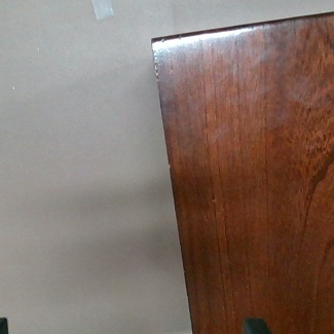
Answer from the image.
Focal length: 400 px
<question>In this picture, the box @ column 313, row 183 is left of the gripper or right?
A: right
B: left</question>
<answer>A</answer>
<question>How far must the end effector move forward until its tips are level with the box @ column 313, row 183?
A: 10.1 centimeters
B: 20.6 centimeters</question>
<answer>B</answer>
